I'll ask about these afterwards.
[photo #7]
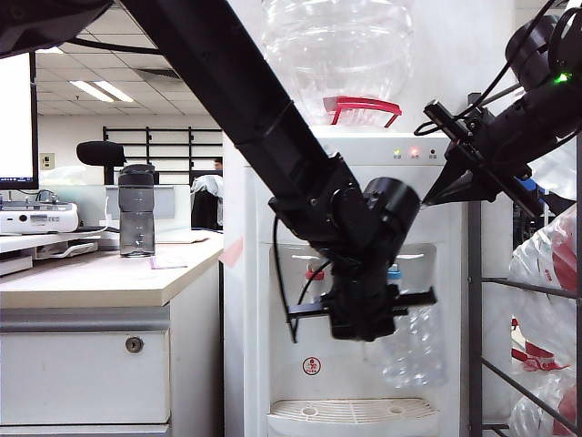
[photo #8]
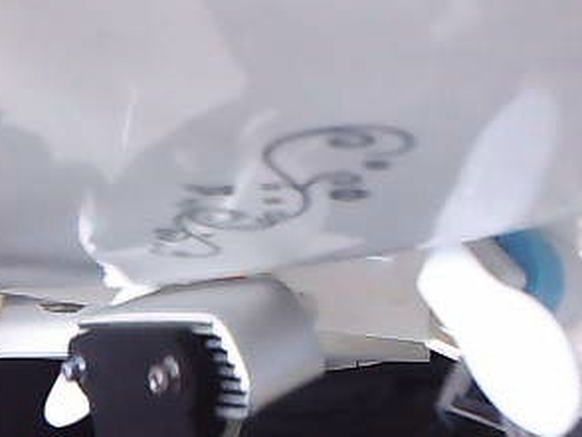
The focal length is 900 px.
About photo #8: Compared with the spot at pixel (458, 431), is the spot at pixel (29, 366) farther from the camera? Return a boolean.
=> True
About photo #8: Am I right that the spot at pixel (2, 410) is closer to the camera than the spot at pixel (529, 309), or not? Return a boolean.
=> False
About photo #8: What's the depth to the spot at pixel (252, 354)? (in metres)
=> Depth: 0.184 m.
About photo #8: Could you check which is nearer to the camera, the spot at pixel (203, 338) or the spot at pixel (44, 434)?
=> It looks like the spot at pixel (203, 338) is nearer.
